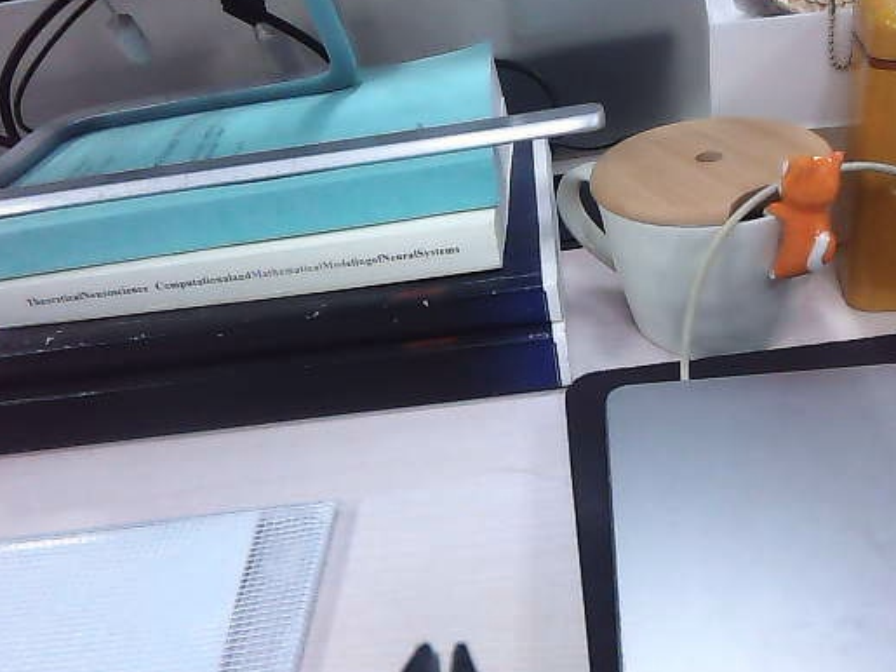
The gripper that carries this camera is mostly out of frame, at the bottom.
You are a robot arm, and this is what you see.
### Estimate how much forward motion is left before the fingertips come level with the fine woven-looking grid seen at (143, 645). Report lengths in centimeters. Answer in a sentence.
The gripper's remaining advance to be level with the fine woven-looking grid seen at (143, 645) is 11.4 cm.

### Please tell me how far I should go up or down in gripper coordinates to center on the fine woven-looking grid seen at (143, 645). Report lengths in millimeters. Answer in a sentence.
The up/down move of the end effector in its own frame that lines it up with the fine woven-looking grid seen at (143, 645) is 147 mm down.

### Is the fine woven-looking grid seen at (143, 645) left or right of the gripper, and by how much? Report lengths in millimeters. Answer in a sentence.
The left/right displacement of the fine woven-looking grid seen at (143, 645) relative to the tool tip is 123 mm left.

